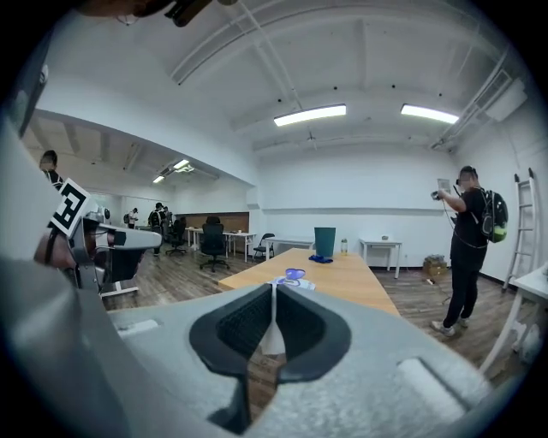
Operator: Going by depth from the camera, is the pack near (x=291, y=278) the nearer one relative to the spot at (x=241, y=221)?
Robot: Yes.
Operator: For this image, determine the depth of the spot at (x=187, y=113).
Robot: The distance from the camera to the spot at (x=187, y=113) is 152 cm.
Operator: which one closer to camera, the spot at (x=182, y=198) or the spot at (x=187, y=229)?
Robot: In the depth comparison of the spot at (x=182, y=198) and the spot at (x=187, y=229), the closer one is the spot at (x=187, y=229).
Operator: Tell me the depth offset from the spot at (x=169, y=282) to the spot at (x=193, y=275).
Robot: The difference in camera distance, the spot at (x=193, y=275) minus the spot at (x=169, y=282), is 44 cm.
Operator: What depth would a depth sensor at the camera report for the spot at (x=176, y=168)?
Robot: The camera is separated from the spot at (x=176, y=168) by 337 cm.
